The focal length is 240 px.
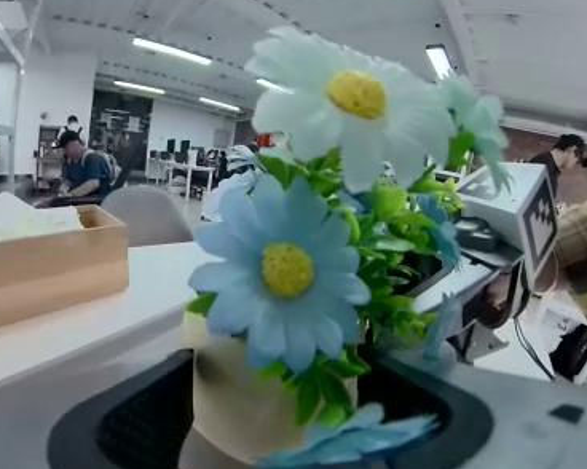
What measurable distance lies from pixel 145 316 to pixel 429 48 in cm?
317.8

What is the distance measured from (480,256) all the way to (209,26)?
4.212m

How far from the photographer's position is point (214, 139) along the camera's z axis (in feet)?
15.852

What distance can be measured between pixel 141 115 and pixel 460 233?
19.785 ft

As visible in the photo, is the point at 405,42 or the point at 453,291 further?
the point at 405,42

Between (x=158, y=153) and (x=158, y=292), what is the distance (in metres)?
5.292

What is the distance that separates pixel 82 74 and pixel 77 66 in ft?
0.623

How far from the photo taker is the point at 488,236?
0.151m

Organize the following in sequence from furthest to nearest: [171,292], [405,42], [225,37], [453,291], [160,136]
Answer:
1. [160,136]
2. [225,37]
3. [405,42]
4. [171,292]
5. [453,291]

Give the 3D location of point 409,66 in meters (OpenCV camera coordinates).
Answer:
(1.798, -2.550, 3.078)

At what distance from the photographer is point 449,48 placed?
2.329m

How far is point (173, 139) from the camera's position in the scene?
4.496 metres

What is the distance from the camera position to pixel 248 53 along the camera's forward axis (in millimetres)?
3552

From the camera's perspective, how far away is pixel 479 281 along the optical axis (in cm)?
12.9

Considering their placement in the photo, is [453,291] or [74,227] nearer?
[453,291]

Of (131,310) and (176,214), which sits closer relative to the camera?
(131,310)

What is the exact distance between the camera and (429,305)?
12.2cm

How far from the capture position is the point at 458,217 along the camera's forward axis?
181 mm

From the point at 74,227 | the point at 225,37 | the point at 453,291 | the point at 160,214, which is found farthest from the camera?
the point at 225,37

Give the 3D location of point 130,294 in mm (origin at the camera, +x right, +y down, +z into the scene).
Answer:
(-186, 70, 237)

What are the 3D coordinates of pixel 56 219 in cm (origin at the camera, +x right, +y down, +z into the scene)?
(-26.3, -1.7, 19.9)

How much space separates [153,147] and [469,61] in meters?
5.564

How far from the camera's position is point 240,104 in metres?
4.653
